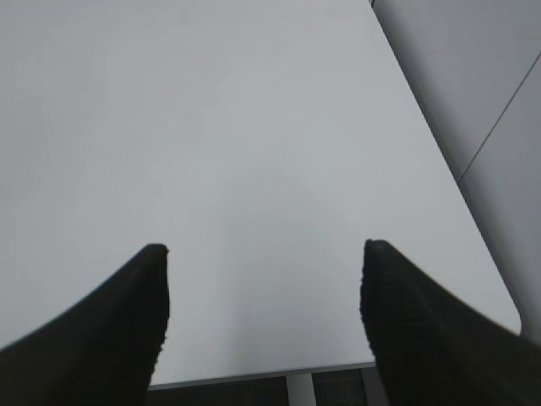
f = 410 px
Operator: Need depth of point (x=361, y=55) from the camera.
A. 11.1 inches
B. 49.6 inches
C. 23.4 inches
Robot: C
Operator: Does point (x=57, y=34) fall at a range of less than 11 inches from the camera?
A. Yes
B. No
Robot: B
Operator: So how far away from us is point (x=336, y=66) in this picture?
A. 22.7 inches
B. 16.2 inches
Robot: A
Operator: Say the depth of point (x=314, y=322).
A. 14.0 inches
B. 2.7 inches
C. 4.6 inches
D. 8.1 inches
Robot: A
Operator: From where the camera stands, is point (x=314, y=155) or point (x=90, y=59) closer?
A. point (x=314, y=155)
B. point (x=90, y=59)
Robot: A
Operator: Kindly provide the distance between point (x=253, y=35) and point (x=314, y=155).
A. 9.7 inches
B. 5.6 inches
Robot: A
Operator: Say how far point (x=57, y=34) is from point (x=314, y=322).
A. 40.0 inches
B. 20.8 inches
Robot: B
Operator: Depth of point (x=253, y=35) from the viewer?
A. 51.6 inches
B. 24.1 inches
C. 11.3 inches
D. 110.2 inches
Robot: B
